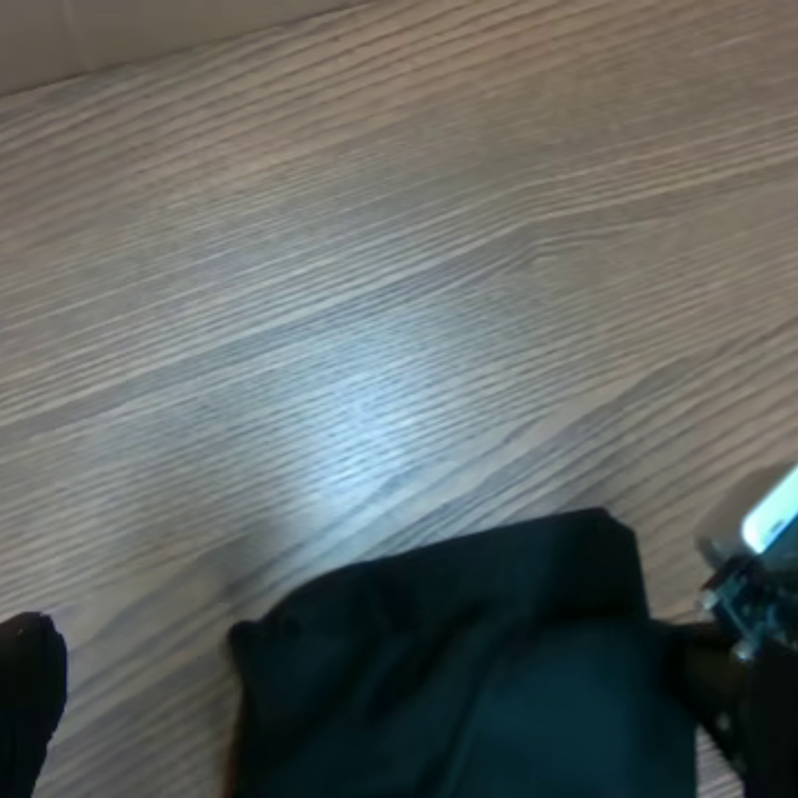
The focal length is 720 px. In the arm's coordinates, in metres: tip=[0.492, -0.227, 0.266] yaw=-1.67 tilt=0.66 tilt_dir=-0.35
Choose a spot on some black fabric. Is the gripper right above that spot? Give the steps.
Black fabric: at (451, 668)
Spot straight below the gripper: (309, 564)
Offset right in the image ≈ 0.059 m
Offset up in the image ≈ -0.042 m
Image right, in the arm's axes = (cos(yaw), sin(yaw)) = (cos(-1.67), sin(-1.67)) = (-0.099, -0.995)
Image up, in the arm's axes = (-sin(yaw), cos(yaw)) = (0.995, -0.099)
Move = offset right * image right + offset up * image up = 0.059 * (-0.099, -0.995) + (-0.042) * (0.995, -0.099) = (-0.048, -0.055) m
Target = tip + move = (0.492, -0.227) + (-0.048, -0.055) = (0.444, -0.282) m
Length of the move = sqrt((-0.048)^2 + (-0.055)^2) = 0.073 m
Lined up (within 0.02 m)? 0.073 >= 0.02, so no
